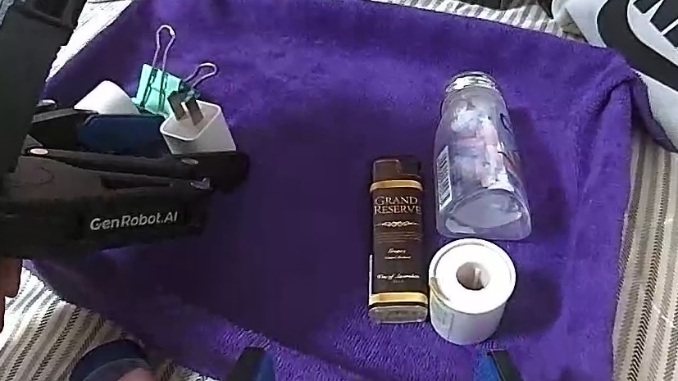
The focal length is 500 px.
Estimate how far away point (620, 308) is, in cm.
19.5
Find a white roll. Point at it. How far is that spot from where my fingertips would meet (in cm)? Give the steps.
Where the fingertips would meet: at (379, 371), depth: about 12.9 cm
White roll: at (472, 276), depth: about 17.8 cm
Ahead = object depth - fingertip depth = 17.8 - 12.9 = 4.9 cm
Right of the fingertips: about 3.4 cm
Down from the fingertips: about -2.1 cm
Total distance = sqrt(ahead^2 + right^2 + down^2) = sqrt(4.9^2 + 3.4^2 + (-2.1)^2) = 6.3 cm
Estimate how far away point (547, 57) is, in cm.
24.6
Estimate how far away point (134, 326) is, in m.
0.19
